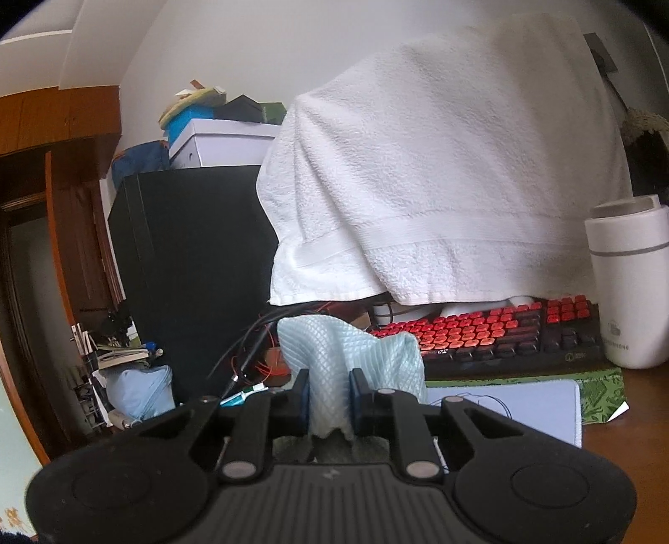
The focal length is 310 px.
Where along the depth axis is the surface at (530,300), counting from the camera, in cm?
~37.0 centimetres.

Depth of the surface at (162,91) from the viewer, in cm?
~117.4 centimetres.

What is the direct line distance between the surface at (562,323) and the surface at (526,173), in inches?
~8.0 inches.

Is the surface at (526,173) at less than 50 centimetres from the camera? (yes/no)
Yes.

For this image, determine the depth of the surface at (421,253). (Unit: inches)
~17.0 inches.

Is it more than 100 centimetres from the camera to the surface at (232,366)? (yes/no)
No.

